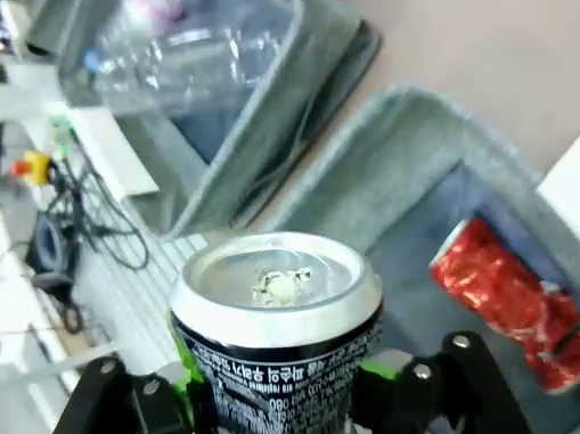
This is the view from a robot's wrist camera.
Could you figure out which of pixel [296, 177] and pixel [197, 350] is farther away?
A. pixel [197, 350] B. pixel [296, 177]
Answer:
B. pixel [296, 177]
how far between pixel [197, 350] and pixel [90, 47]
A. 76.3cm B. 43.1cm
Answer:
B. 43.1cm
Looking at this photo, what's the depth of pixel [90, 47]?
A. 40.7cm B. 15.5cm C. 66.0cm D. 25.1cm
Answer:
A. 40.7cm
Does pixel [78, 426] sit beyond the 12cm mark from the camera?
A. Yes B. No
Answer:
B. No
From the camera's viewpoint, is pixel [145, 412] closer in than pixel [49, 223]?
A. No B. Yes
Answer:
B. Yes
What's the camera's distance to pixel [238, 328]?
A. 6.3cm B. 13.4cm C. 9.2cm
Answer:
C. 9.2cm
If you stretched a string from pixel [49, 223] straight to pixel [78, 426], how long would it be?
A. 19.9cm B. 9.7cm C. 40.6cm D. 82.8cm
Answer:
D. 82.8cm
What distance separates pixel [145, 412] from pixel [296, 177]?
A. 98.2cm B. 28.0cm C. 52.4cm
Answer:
B. 28.0cm
